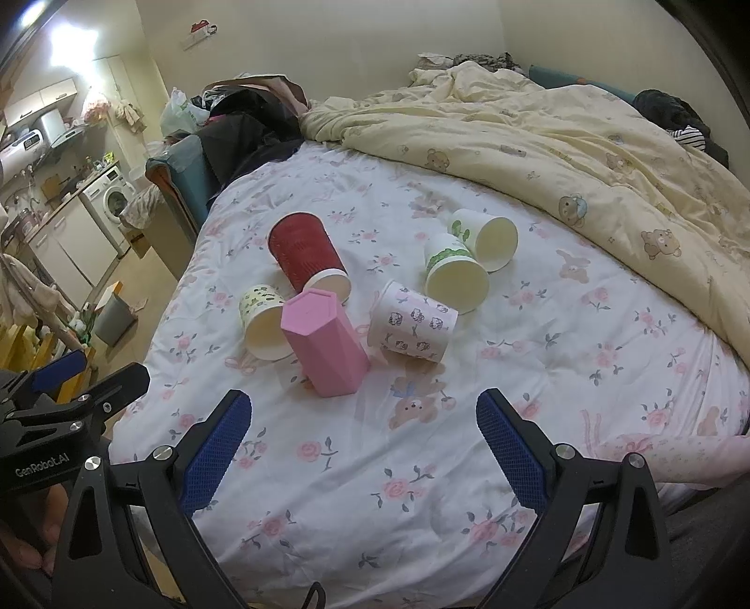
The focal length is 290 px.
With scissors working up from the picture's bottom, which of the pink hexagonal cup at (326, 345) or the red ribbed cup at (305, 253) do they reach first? the pink hexagonal cup
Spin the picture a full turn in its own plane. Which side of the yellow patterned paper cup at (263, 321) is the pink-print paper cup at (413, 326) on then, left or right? right
